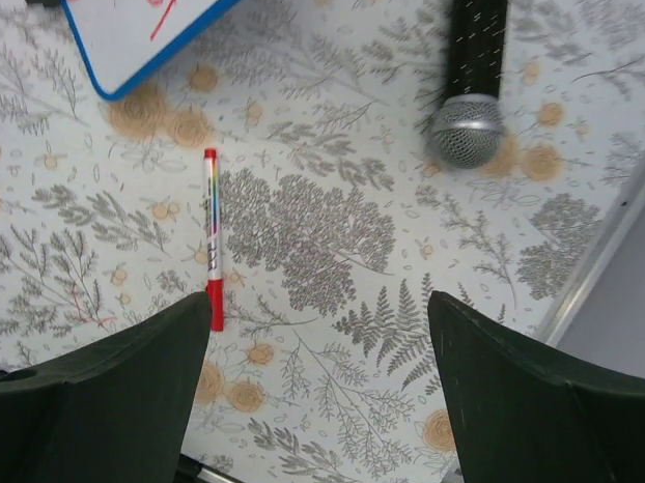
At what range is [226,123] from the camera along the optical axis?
0.312 metres

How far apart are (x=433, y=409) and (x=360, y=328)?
0.325 ft

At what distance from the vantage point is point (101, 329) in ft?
1.066

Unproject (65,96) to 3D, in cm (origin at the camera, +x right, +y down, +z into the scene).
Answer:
(-19.2, -10.8, 30.4)

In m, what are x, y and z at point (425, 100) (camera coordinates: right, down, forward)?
(0.080, -0.110, 0.317)

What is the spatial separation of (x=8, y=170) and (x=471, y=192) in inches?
14.15

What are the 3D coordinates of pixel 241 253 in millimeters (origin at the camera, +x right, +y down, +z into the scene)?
(-65, 10, 324)

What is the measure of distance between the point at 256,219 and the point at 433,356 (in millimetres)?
187

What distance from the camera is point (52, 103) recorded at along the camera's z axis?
30.4 centimetres

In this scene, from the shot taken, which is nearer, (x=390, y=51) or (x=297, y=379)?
(x=390, y=51)

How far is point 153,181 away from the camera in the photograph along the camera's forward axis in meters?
0.314

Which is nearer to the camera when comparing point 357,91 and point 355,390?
point 357,91

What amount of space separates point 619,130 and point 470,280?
0.561ft

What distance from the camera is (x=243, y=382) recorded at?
0.336m

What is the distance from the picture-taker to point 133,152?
0.311 meters

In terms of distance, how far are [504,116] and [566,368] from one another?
0.292 m

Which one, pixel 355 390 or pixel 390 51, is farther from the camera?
pixel 355 390

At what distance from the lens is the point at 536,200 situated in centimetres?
33.1

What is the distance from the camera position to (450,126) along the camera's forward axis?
279 mm

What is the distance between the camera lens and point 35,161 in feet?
1.012

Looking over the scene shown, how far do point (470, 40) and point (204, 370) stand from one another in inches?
12.59
